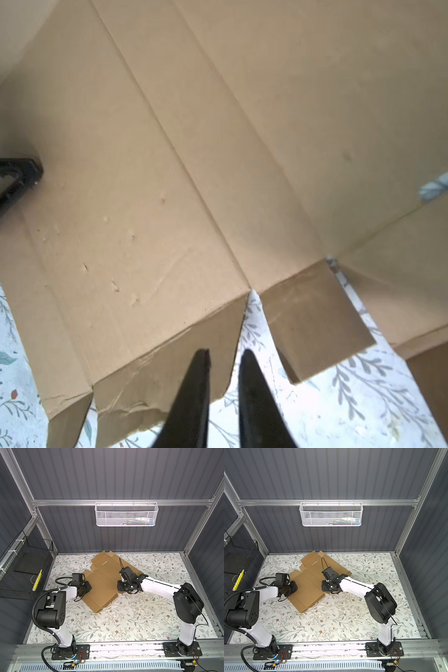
Prompt: What side-to-side motion aligns the claw with the sheet at (186,145)? No need to be exact.
Response: Left: 2 cm

Prompt: Determine the axial distance between the fingertips and the sheet at (186,145). No need to be exact.
Response: 12 cm

